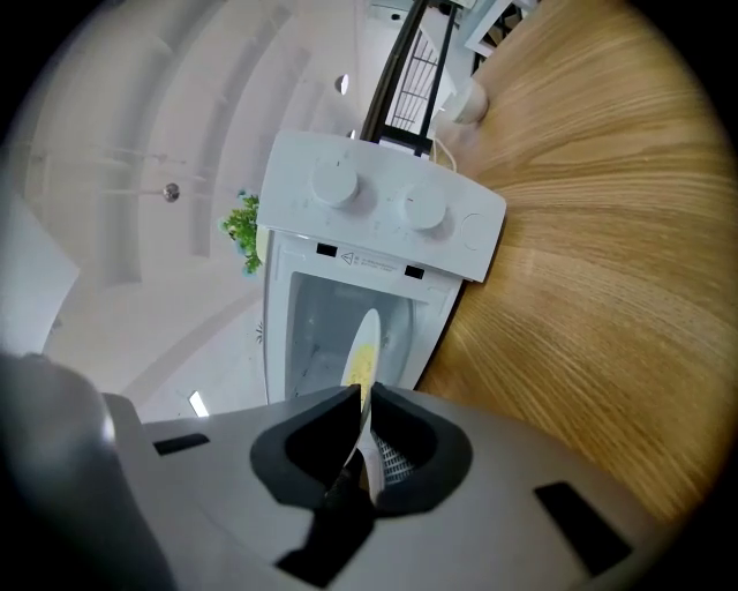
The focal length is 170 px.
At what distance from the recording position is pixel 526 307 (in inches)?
4.85

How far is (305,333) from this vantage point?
428 mm

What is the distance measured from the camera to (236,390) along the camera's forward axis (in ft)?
9.683

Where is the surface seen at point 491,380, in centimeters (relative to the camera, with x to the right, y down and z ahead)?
(12.2, 8.2, 14.3)

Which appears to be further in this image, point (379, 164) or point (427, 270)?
point (427, 270)

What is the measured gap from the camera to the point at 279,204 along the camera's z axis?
0.132 m

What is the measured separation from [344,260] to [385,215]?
0.067 m

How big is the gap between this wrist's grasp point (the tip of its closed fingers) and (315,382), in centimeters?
33.6

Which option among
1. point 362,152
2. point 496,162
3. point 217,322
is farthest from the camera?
point 217,322

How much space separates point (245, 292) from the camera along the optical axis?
186.8 centimetres

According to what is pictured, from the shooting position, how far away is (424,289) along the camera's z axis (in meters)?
0.198

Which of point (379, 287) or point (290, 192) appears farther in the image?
point (379, 287)

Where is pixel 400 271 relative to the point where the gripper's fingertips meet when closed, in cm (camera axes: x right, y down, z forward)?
(4.2, -8.3, 8.4)

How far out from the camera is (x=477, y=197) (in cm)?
13.6

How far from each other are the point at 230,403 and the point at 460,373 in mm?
4403

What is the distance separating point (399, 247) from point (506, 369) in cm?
15.1

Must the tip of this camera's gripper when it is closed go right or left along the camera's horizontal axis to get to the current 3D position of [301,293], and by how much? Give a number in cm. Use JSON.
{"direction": "left", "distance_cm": 8.1}

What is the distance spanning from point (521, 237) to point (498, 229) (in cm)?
2.5

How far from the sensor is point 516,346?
12.6cm

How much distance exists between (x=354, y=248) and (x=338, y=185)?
0.065 metres

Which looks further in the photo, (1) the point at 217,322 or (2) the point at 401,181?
(1) the point at 217,322

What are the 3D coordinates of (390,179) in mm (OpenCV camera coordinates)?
(18, -100, 129)

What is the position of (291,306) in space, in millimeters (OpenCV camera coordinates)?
(-96, 10, 202)

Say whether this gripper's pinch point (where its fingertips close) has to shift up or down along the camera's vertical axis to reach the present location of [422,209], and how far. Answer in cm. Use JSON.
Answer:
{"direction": "up", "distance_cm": 12.4}

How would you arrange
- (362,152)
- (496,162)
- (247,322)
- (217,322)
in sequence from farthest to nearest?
(247,322)
(217,322)
(496,162)
(362,152)

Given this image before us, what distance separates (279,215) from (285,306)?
0.347 feet

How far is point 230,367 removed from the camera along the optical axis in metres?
2.769
